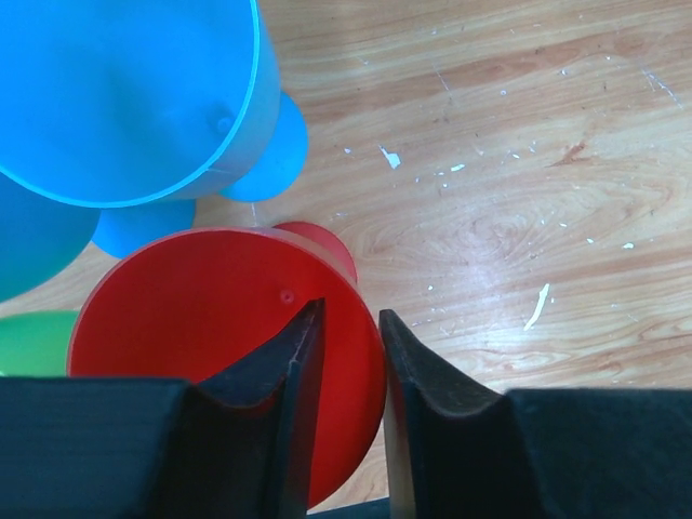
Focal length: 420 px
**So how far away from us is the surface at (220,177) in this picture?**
4.7 inches

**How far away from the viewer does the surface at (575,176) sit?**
10.6 inches

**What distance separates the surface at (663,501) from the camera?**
1.2 inches

